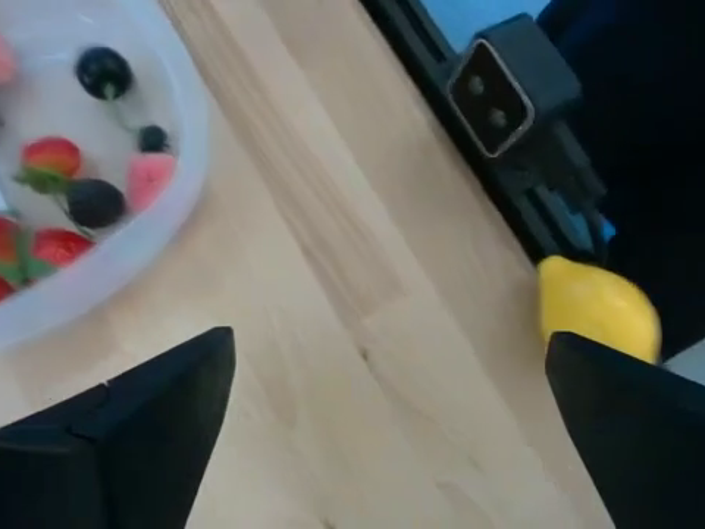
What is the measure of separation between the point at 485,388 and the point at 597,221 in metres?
0.09

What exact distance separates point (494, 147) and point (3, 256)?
0.742 ft

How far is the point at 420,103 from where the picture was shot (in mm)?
254

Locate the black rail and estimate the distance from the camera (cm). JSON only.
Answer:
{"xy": [508, 162], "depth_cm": 23.5}

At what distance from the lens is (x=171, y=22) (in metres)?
0.25

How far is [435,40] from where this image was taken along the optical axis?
257 millimetres

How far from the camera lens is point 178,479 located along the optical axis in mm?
86

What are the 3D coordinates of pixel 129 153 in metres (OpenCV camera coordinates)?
(-0.107, -0.054, 0.225)

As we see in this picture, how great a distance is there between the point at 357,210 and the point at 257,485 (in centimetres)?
13.2

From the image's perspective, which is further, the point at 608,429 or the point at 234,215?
the point at 234,215

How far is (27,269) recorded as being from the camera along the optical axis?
7.95 inches

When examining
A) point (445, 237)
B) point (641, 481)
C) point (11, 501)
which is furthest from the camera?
point (445, 237)

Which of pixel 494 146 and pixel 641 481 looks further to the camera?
pixel 494 146

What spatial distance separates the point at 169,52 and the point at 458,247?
180 millimetres

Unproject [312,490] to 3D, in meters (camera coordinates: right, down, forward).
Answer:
(-0.017, 0.095, 0.198)

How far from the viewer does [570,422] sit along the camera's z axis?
9.4 cm

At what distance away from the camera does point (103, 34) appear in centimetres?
24.3

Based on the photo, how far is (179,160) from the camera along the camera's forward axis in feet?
0.72
